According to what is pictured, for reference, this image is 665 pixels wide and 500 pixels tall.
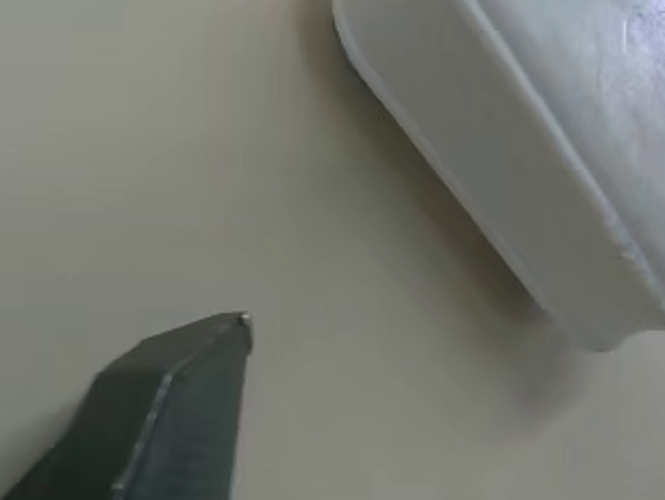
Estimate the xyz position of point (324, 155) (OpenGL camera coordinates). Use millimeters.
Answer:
(-1, 14, -131)

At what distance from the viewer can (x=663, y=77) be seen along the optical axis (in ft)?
0.490

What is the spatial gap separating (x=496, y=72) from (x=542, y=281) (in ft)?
0.125

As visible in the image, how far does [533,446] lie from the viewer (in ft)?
0.490

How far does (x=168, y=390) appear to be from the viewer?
2.88 inches

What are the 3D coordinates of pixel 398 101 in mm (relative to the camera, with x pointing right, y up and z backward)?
(10, 23, -132)

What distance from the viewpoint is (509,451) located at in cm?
14.4

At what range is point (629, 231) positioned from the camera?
0.131 meters

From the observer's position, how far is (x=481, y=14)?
0.119 meters

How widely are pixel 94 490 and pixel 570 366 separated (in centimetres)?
11.7

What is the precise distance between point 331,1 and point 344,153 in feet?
0.077

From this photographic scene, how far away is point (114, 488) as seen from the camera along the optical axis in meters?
0.063

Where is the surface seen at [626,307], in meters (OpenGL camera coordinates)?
(0.049, -0.010, -0.138)

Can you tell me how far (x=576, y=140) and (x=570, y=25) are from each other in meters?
0.019

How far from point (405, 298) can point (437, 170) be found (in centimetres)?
2.1

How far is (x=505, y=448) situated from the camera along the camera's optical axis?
14.4cm

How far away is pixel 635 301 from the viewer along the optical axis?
5.38 inches
